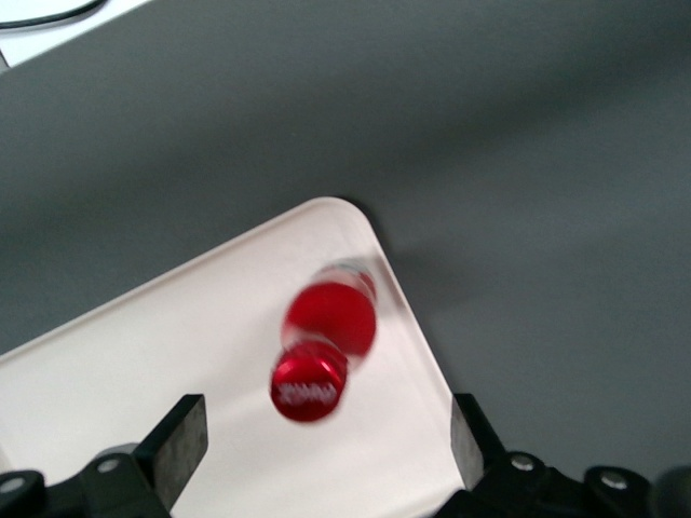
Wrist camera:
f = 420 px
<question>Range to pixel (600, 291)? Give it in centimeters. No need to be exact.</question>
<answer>32 centimeters</answer>
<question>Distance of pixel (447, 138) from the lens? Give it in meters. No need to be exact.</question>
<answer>0.31 meters</answer>
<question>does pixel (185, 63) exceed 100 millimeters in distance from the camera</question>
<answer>yes</answer>
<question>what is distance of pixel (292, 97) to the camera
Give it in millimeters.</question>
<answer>312 millimeters</answer>
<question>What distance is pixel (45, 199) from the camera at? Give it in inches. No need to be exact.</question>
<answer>13 inches</answer>
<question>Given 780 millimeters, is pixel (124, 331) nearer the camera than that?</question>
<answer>yes</answer>
